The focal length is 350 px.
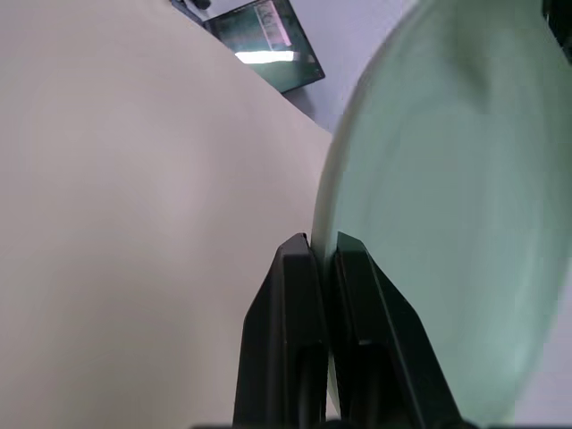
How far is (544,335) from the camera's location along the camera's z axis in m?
0.180

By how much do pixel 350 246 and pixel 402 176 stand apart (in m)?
0.057

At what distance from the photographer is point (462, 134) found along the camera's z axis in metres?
0.143

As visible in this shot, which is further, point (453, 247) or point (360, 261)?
point (453, 247)

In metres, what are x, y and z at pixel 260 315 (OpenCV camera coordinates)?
(-0.004, 0.020, 0.069)

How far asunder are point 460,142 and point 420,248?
0.047m

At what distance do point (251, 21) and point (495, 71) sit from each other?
32.92 inches

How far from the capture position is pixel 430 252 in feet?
0.464

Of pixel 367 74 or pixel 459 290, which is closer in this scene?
pixel 367 74

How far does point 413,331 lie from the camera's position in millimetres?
66

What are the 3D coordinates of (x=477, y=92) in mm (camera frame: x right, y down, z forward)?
(79, -49, 141)

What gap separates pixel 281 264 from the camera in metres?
0.075

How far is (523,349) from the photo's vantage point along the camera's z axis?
175mm

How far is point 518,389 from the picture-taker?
17.0 centimetres

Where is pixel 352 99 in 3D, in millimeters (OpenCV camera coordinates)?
(16, -27, 82)

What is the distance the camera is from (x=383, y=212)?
0.399ft

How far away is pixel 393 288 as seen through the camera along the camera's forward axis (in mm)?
73

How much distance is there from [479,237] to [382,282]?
0.371 ft

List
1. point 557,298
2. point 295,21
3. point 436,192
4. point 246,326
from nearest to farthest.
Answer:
point 246,326
point 436,192
point 557,298
point 295,21

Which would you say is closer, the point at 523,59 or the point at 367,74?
the point at 367,74

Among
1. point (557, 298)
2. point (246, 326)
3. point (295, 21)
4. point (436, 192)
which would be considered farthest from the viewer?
point (295, 21)

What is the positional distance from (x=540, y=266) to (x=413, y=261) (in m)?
0.096

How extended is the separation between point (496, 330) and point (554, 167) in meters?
0.085
